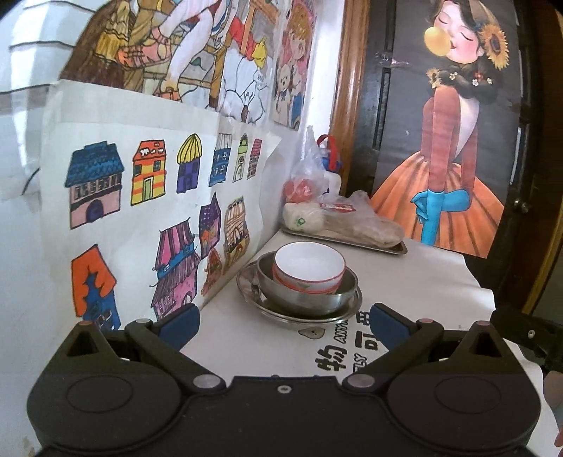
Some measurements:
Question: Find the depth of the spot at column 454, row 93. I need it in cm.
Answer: Approx. 71.7cm.

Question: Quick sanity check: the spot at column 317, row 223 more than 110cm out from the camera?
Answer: No.

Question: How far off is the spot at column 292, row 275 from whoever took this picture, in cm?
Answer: Approx. 29.2cm.

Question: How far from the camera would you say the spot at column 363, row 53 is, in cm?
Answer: Approx. 58.9cm.

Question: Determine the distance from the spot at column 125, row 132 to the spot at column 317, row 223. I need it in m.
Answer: Approx. 0.462m.

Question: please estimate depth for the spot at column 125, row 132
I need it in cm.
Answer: Approx. 14.0cm.

